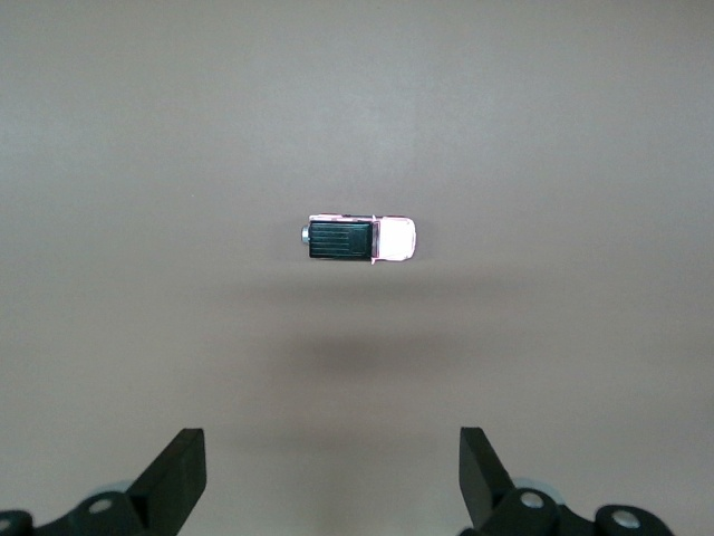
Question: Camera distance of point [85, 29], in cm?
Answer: Point [85, 29] sits 49.1 cm from the camera.

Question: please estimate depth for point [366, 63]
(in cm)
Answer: The distance between the lens and point [366, 63] is 48.5 cm.

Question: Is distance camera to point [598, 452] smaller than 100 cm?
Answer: Yes.

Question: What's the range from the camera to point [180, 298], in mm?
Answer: The estimated depth of point [180, 298] from the camera is 554 mm.

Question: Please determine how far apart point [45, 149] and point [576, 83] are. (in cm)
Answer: Straight-line distance, point [45, 149] to point [576, 83]: 63.0 cm.

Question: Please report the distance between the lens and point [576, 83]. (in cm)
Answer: Point [576, 83] is at a depth of 48.0 cm.

